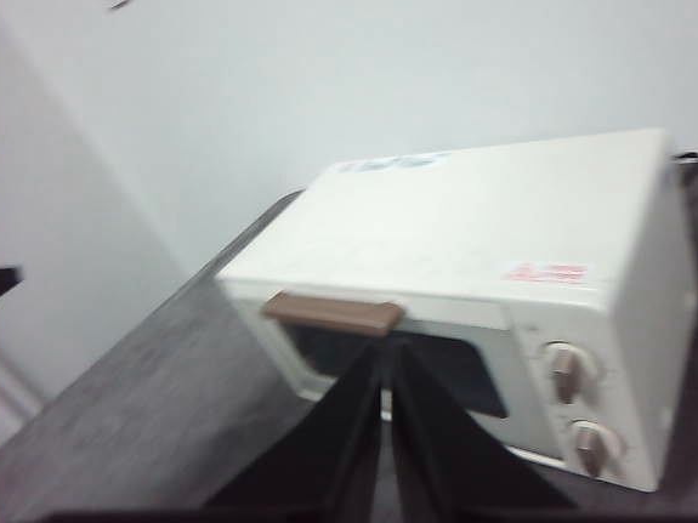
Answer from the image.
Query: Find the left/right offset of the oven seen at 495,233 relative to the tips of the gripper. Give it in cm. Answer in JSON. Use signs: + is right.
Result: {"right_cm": 8.0}
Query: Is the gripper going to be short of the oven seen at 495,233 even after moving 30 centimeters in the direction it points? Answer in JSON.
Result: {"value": false}
